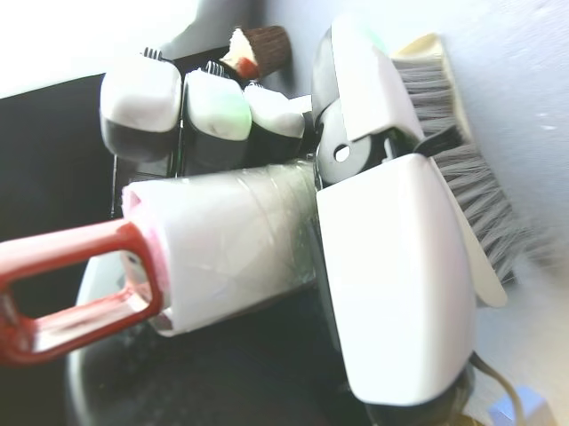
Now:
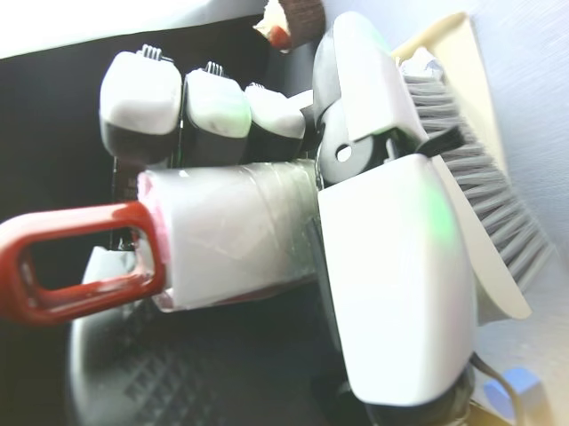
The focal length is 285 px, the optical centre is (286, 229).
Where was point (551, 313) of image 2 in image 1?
[550, 328]
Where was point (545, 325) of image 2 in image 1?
[546, 341]
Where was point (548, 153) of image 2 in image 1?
[526, 166]
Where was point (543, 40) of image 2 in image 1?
[506, 54]
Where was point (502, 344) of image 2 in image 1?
[504, 363]
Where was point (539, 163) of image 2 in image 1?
[517, 176]
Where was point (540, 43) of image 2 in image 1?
[503, 56]
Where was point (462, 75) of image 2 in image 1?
hidden
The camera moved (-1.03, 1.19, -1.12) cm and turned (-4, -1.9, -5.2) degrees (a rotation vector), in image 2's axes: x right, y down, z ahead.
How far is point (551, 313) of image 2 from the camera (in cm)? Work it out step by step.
Same point in image 1: (550, 328)
Lens distortion: too large to triangulate
Depth by eye: about 20.4 cm
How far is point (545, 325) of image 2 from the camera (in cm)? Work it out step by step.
Same point in image 1: (546, 341)
Lens distortion: too large to triangulate
Depth by eye: about 21.0 cm
